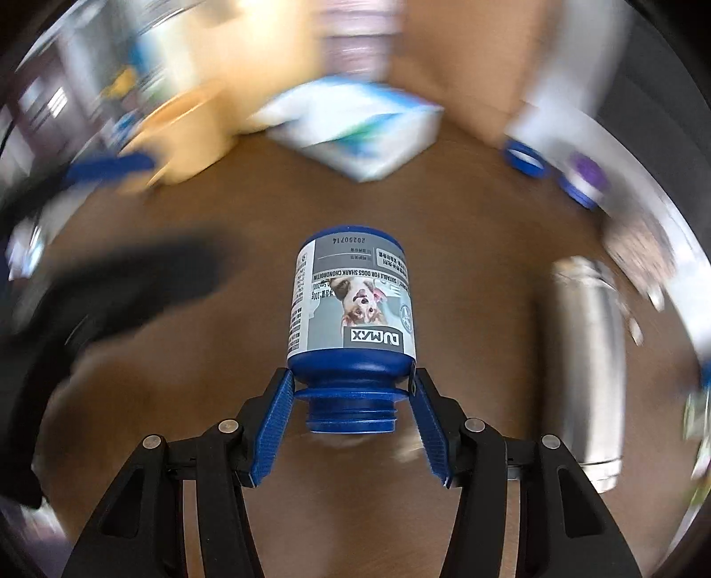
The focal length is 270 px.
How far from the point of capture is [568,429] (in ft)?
0.352

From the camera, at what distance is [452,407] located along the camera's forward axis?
0.084 metres

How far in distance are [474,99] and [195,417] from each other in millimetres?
418

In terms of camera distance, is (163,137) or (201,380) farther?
(163,137)

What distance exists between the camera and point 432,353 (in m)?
0.170

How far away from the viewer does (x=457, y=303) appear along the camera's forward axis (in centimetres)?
18.3

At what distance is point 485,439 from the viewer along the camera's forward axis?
6.5cm

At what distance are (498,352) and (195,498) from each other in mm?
235

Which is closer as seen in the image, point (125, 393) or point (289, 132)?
point (125, 393)

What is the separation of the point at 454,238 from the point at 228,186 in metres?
0.217

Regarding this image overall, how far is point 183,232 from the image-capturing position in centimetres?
21.3

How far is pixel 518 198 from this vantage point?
0.748 feet

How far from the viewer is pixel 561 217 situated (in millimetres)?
222

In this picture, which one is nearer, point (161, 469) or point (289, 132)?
point (161, 469)

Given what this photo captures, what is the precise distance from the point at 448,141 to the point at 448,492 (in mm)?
334

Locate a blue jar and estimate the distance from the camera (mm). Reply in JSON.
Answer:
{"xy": [356, 311], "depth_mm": 107}

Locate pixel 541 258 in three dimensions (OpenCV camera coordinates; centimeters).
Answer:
(16.9, -3.9, 20.0)

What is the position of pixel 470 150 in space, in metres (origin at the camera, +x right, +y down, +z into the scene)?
(0.135, -0.172, 0.257)
